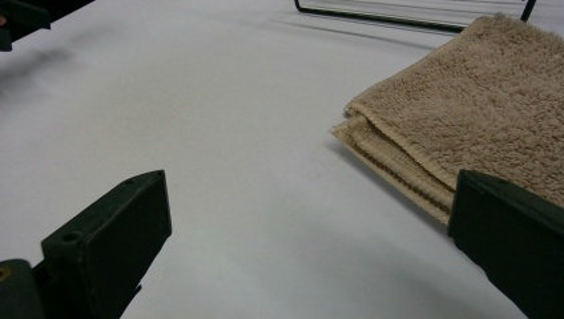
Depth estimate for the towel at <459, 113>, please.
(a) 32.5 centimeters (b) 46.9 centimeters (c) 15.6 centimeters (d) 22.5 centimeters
c
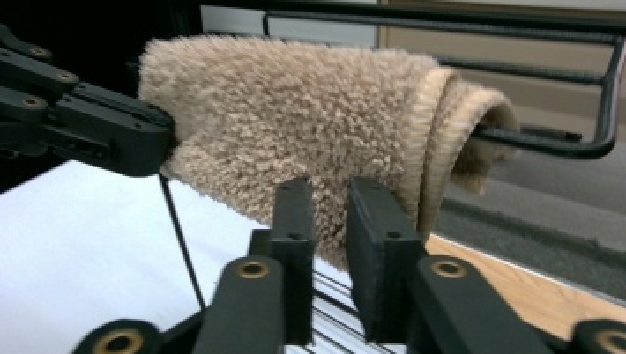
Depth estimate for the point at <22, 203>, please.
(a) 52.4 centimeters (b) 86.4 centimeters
a
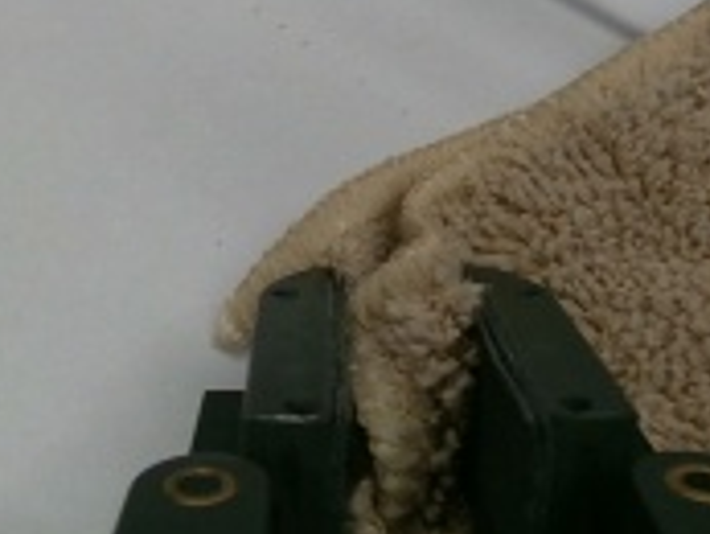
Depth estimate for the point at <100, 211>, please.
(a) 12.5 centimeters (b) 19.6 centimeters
a
